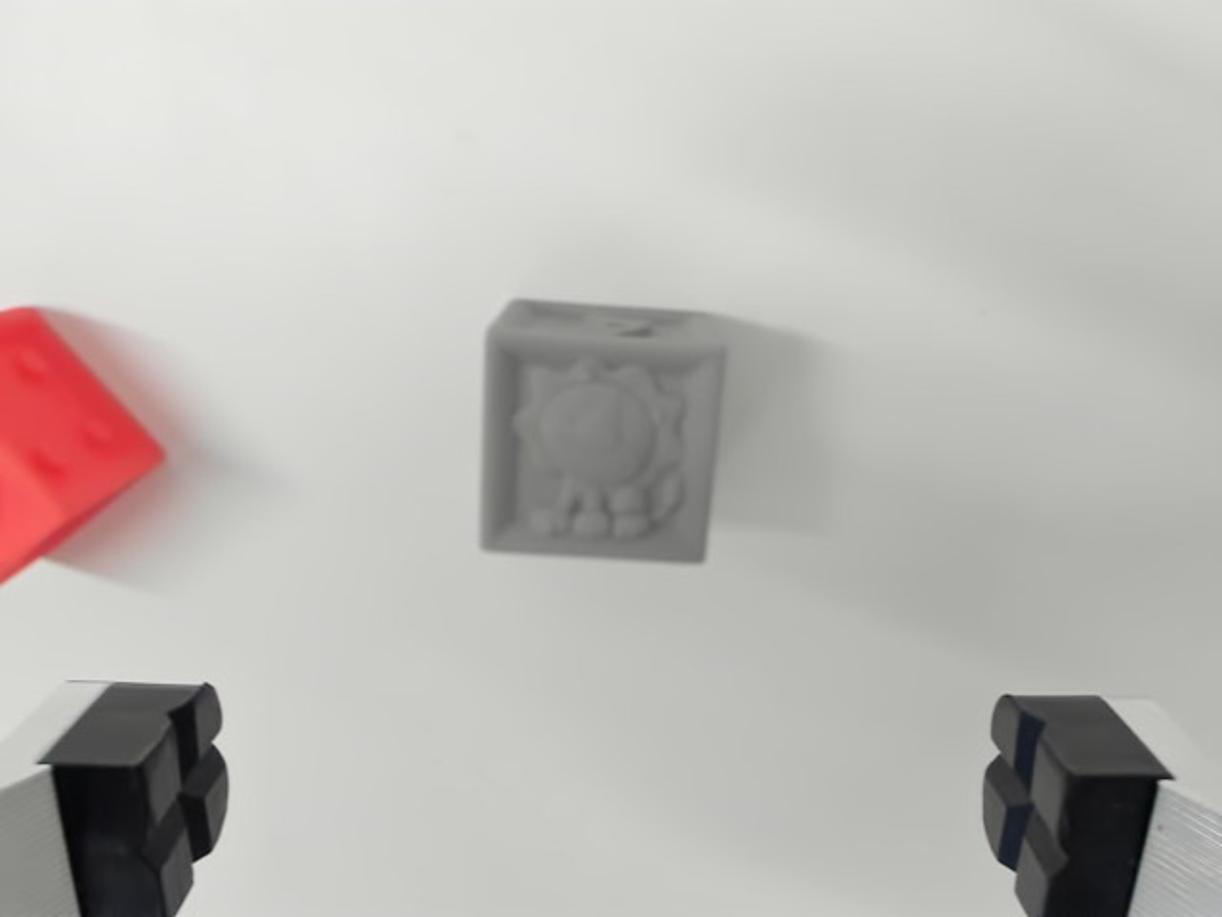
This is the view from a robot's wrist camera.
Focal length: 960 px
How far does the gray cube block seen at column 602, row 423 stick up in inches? 2.1 inches.
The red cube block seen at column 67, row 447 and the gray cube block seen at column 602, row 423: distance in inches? 5.3 inches.
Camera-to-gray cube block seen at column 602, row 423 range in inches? 8.8 inches.
